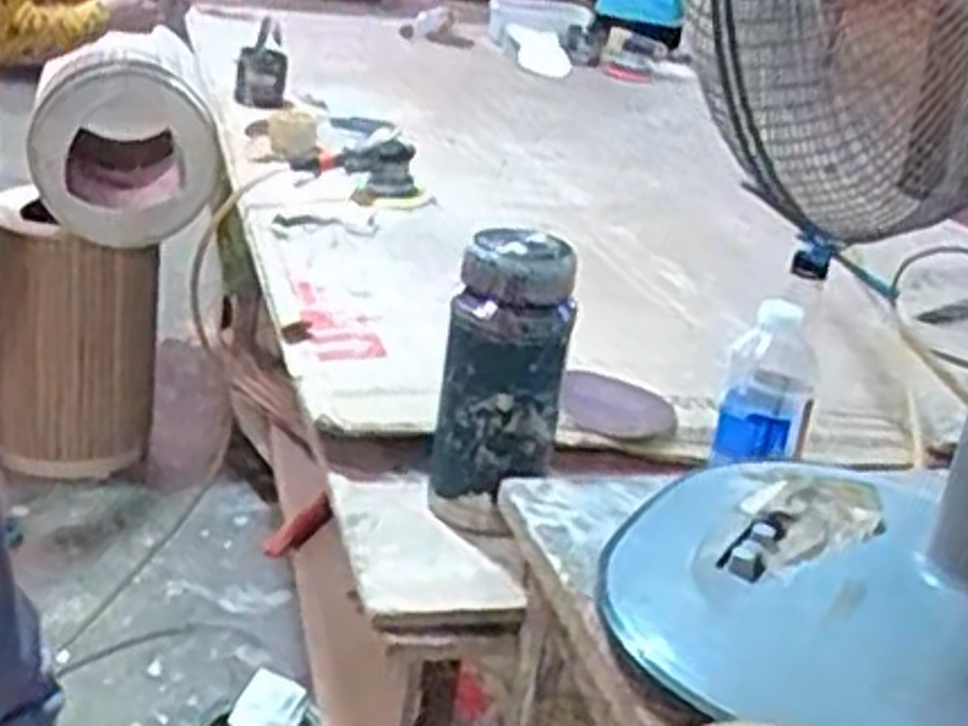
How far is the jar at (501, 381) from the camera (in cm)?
98.7
